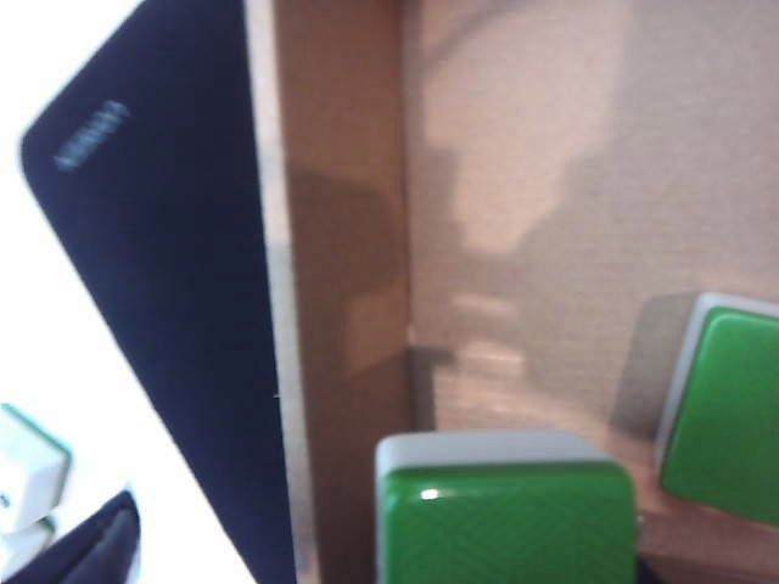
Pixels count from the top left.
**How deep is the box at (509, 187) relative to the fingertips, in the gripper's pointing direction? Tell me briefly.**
7.4 cm along the approach axis.

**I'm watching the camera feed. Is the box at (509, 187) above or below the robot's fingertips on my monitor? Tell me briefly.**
In the picture, the box at (509, 187) is above the robot's fingertips.

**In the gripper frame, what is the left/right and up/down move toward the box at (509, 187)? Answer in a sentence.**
Go 3.7 cm to the right and 3.4 cm up.

